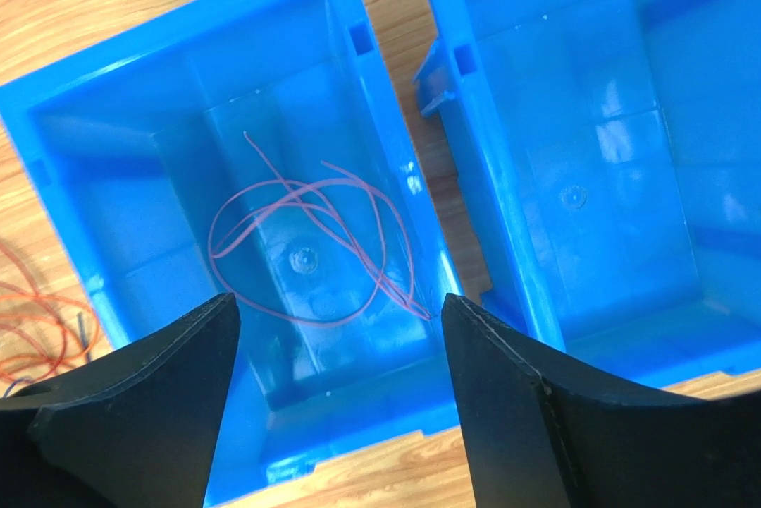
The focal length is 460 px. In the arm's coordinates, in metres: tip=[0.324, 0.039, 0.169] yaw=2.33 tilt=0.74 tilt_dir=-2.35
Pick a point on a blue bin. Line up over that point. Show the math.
Blue bin: pixel (614, 103)
Where the gripper would land: (349, 247)
Error right in the picture ≈ 0.162 m
Error up in the picture ≈ 0.088 m
Picture right, in the arm's axes = (cos(yaw), sin(yaw)) = (cos(2.33), sin(2.33)) = (-0.688, 0.725)
Picture up, in the arm's axes = (-sin(yaw), cos(yaw)) = (-0.725, -0.688)
Move = error right × picture right + error up × picture up = 0.162 × (-0.688, 0.725) + 0.088 × (-0.725, -0.688) = (-0.175, 0.057) m
New position = tip + move = (0.324, 0.039) + (-0.175, 0.057) = (0.149, 0.096) m
Distance to move = √((-0.175)² + 0.057²) = 0.184 m
Lined up before moving (within 0.02 m)? 0.184 ≥ 0.02, so no
